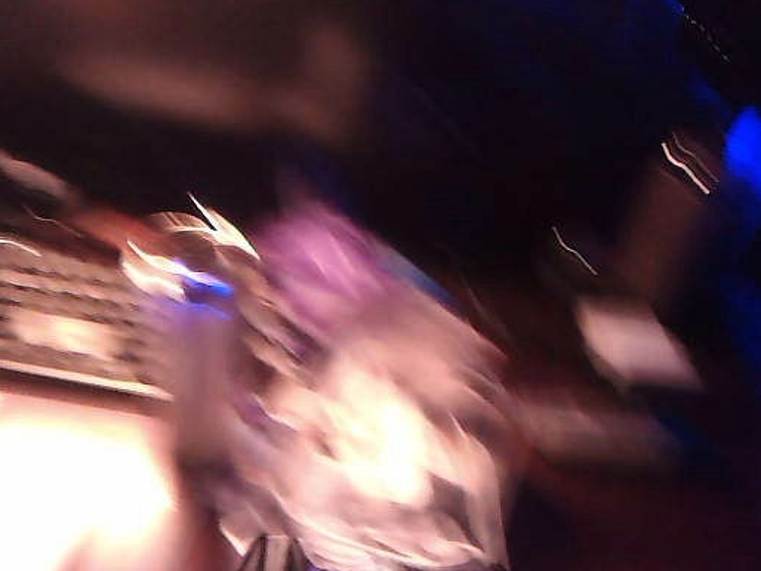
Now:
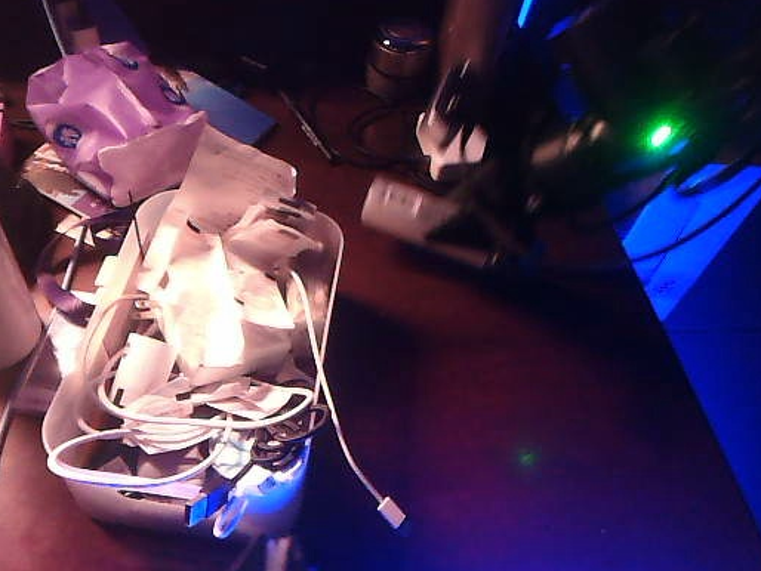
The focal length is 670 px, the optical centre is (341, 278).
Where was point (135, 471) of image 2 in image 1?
out of view
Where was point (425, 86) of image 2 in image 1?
[599, 291]
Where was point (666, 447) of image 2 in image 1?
out of view
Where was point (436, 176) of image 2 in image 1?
[604, 374]
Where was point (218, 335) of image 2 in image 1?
[391, 474]
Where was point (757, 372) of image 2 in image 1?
out of view
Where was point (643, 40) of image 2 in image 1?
out of view
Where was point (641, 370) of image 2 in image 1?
out of view
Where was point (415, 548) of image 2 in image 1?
out of view
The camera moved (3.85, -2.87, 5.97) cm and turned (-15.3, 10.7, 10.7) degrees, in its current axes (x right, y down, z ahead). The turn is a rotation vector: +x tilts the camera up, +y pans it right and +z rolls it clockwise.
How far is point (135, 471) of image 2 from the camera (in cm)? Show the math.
Match in image 1: out of view, so can't triangulate
Depth by eye ≈ 40.9 cm
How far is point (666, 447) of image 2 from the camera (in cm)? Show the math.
Match in image 1: out of view, so can't triangulate
Depth by eye ≈ 50.0 cm
